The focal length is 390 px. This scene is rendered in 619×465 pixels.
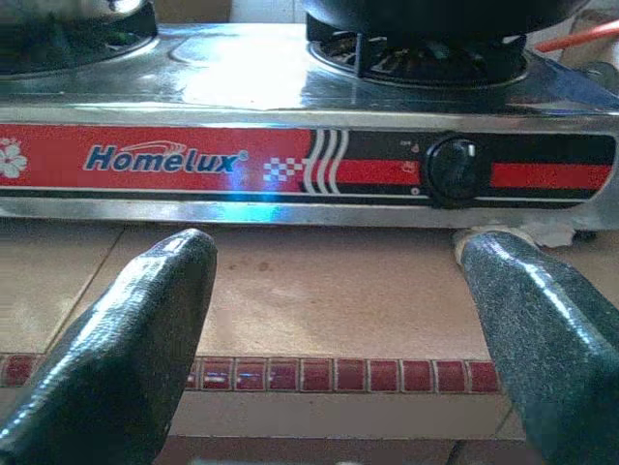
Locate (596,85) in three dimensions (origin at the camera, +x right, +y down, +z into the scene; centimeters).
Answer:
(24.3, -11.9, 32.9)

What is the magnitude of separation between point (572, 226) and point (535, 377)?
0.261m

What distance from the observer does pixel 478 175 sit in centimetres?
26.1

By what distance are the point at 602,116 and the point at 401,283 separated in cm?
18.2

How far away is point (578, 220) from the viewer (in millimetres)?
282

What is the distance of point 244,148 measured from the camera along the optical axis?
0.281 m

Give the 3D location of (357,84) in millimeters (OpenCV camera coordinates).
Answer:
(40, -118, 324)

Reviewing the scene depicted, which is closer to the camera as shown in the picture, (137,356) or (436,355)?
(137,356)

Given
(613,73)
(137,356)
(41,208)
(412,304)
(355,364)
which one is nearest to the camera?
(137,356)

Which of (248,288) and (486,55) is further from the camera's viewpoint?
(486,55)

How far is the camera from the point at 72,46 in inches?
13.97

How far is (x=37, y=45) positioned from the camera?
1.114ft

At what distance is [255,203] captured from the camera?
28.4cm

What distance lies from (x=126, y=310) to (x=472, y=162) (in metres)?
0.242

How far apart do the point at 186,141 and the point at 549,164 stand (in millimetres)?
259

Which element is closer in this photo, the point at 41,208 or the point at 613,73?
the point at 41,208

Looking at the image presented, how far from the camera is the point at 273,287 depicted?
10.84 inches

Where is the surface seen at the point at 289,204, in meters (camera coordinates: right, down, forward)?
(-0.014, -0.016, 0.284)

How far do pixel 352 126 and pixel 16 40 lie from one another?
0.297 meters

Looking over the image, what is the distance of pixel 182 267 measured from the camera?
3.10 inches

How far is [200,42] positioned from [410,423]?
1.412 feet

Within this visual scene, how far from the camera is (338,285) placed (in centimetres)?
27.6

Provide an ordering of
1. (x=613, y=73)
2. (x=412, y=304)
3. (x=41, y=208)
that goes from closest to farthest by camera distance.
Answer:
(x=412, y=304) < (x=41, y=208) < (x=613, y=73)
